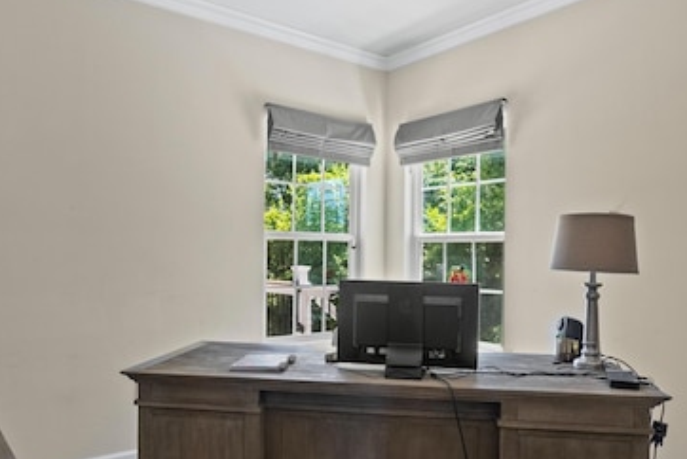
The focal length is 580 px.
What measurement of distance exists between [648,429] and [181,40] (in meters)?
3.13

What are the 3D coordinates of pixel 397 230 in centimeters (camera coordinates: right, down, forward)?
(41, 2, 440)

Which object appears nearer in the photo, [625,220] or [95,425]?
[625,220]

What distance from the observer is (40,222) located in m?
3.00

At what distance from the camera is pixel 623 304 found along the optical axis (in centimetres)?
304

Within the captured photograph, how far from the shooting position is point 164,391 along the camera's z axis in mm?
2122

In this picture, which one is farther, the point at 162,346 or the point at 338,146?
the point at 338,146

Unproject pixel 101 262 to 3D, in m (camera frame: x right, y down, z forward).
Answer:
(-1.34, 0.19, 3.18)

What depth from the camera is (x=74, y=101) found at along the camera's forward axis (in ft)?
10.3

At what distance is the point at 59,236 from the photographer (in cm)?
306

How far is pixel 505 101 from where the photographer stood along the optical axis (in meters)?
3.67

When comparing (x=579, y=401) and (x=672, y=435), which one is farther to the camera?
(x=672, y=435)

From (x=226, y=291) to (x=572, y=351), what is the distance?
2.13 m

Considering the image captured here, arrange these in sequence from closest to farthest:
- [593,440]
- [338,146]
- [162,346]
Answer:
[593,440]
[162,346]
[338,146]

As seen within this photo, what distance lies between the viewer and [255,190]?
12.5 feet

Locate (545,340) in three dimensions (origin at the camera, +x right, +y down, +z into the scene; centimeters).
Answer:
(119, 66, 339)

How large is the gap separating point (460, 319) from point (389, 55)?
9.34ft

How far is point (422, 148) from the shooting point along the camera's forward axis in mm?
4148

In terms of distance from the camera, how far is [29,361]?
9.62ft

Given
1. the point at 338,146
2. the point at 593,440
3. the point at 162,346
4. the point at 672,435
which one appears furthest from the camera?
the point at 338,146

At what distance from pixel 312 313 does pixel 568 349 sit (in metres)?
2.12

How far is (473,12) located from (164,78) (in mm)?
1920

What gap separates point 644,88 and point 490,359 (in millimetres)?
1656
